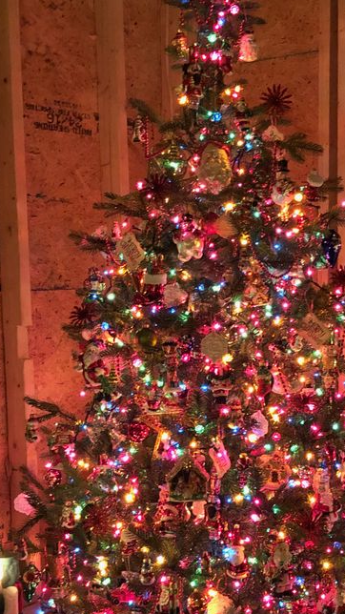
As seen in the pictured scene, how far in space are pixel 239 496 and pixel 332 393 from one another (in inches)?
20.5

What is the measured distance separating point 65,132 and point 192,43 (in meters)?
1.36

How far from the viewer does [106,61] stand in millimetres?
4605

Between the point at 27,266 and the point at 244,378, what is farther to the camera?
the point at 27,266

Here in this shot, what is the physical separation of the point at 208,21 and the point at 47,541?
2.04m

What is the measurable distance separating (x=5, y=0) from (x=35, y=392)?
175cm

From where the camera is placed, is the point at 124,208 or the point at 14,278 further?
the point at 14,278

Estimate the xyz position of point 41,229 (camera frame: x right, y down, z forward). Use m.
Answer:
(-0.63, -0.37, 4.40)

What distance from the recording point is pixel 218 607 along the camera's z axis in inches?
114

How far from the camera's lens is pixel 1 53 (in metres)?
4.18

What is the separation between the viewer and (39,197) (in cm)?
439

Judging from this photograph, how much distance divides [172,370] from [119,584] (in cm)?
81

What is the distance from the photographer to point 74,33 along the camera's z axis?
14.9 ft

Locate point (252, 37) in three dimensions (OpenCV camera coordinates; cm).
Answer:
(28, -94, 327)

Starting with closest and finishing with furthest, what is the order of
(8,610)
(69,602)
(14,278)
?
1. (8,610)
2. (69,602)
3. (14,278)

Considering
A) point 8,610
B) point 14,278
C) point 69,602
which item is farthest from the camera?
point 14,278

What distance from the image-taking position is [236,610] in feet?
9.78

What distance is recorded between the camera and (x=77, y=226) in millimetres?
4582

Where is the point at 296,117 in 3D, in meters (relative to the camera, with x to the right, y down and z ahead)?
(0.62, -0.93, 4.54)

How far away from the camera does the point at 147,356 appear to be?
10.3 ft

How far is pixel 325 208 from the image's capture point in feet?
14.6

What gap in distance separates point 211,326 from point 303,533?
790mm

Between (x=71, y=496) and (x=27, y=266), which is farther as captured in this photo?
(x=27, y=266)
